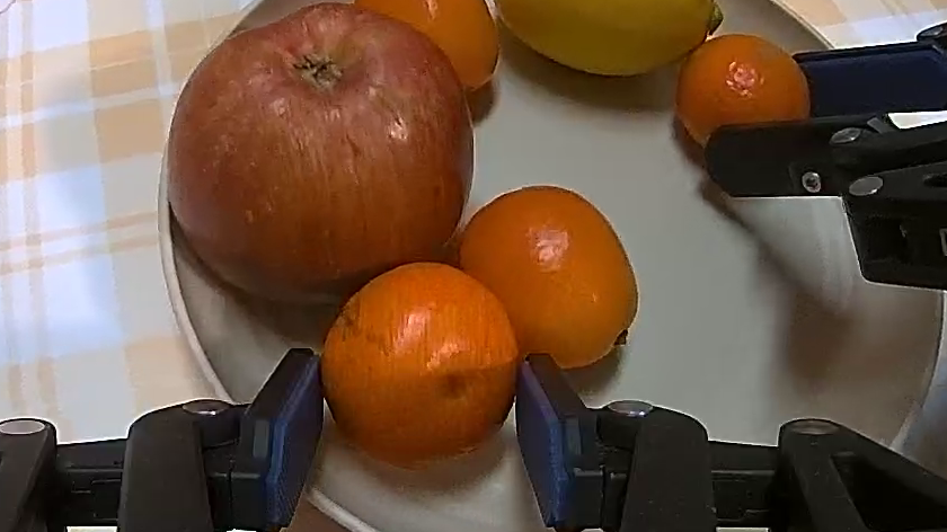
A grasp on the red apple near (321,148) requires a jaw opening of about 2.5 inches.
